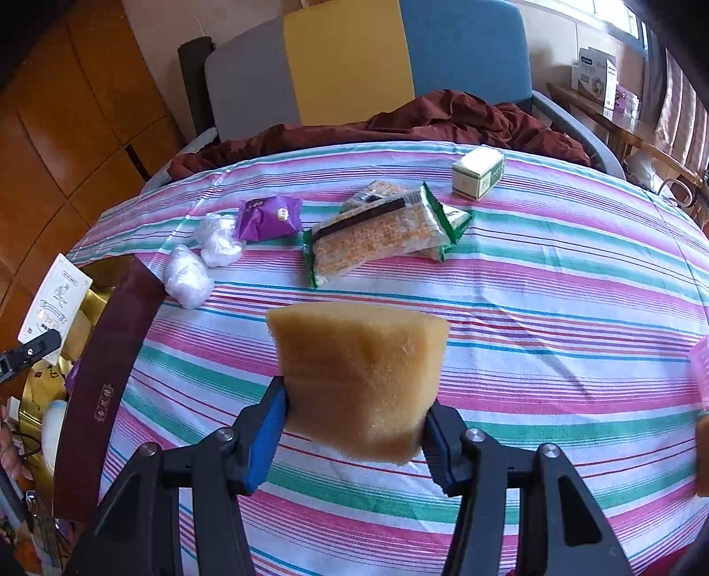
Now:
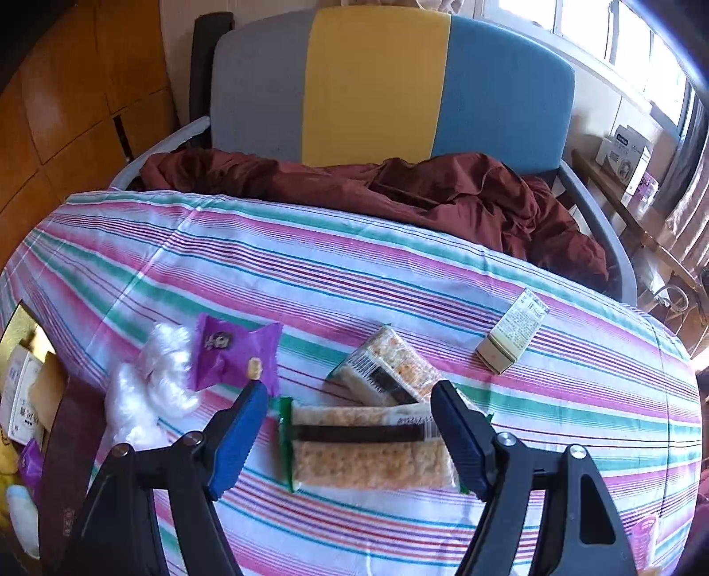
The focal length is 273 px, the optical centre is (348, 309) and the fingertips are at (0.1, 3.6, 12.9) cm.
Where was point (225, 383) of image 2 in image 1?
[262, 235]
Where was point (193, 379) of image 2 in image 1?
[237, 232]
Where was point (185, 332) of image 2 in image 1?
[229, 216]
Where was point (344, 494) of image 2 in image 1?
[359, 282]
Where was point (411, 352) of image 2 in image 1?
[396, 186]
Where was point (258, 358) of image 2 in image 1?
[285, 208]
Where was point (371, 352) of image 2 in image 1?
[366, 191]
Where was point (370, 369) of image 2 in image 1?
[366, 197]
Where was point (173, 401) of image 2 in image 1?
[220, 250]
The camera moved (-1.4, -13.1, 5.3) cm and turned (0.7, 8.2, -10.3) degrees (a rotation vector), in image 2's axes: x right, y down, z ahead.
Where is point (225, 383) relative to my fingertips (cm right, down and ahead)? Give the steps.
Same point in image 1: (262, 235)
Lens distortion: too large to triangulate
Estimated depth ≈ 16.7 cm
Right of the camera ≈ -8.3 cm
Down from the camera ≈ 5.0 cm
Offset = (right, down, depth) - fingertips = (-8.3, 5.0, 16.7) - (0.1, 3.6, 12.9) = (-8.4, 1.4, 3.8) cm
Between the fingers? no
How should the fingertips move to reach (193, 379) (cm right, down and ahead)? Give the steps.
Same point in image 1: (237, 232)
Lens distortion: too large to triangulate
Estimated depth ≈ 15.4 cm
Right of the camera ≈ -10.2 cm
Down from the camera ≈ 4.6 cm
Offset = (right, down, depth) - fingertips = (-10.2, 4.6, 15.4) - (0.1, 3.6, 12.9) = (-10.3, 1.0, 2.5) cm
Between the fingers? no
